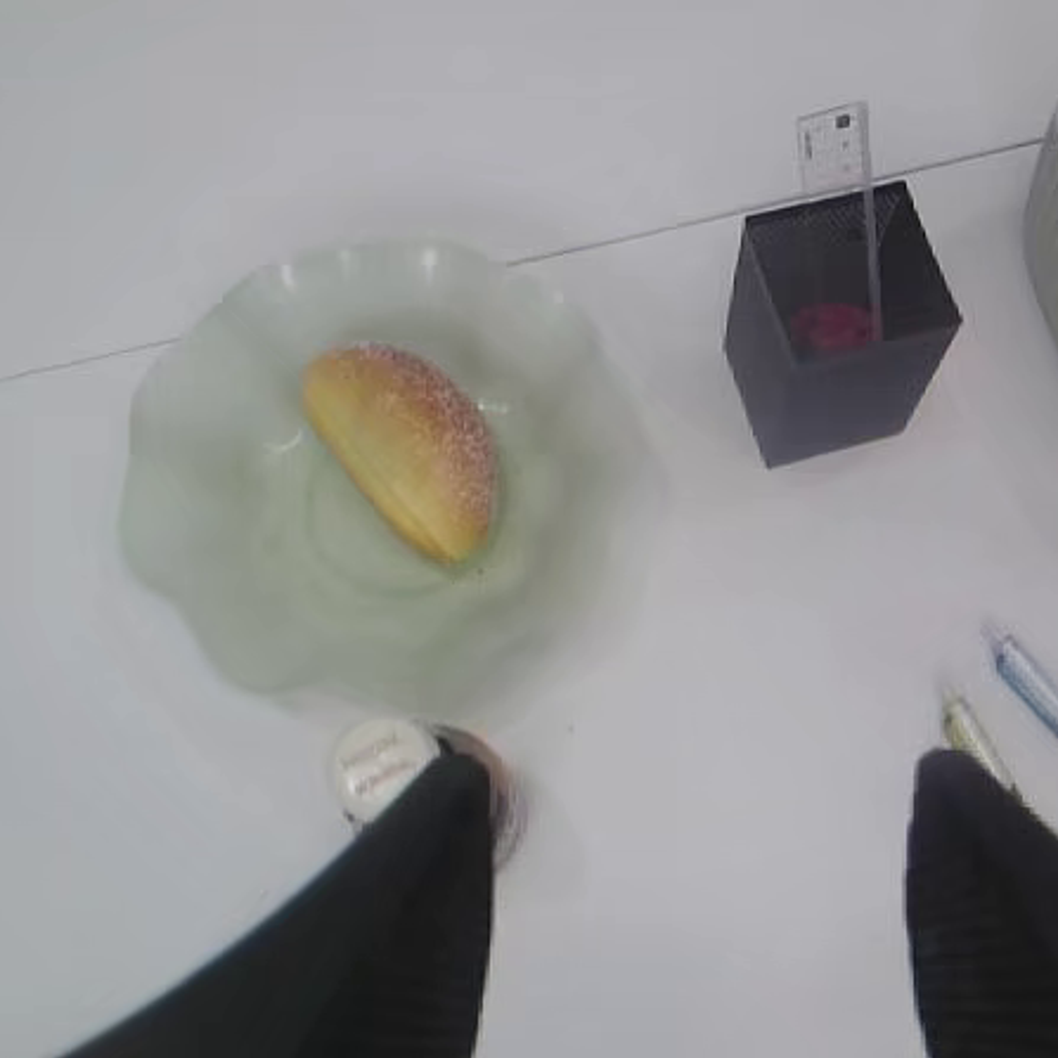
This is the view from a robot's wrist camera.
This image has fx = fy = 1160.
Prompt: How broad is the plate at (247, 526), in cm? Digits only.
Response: 22.0

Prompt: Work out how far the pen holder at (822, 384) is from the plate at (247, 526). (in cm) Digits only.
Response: 26.3

